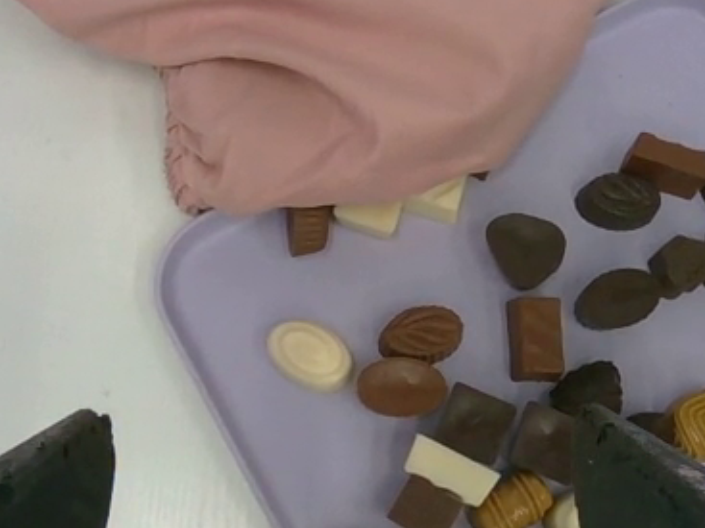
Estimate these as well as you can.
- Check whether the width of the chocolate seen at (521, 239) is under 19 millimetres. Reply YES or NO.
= NO
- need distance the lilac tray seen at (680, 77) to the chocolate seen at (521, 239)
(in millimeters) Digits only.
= 127
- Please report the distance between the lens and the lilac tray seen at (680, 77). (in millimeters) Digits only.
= 394
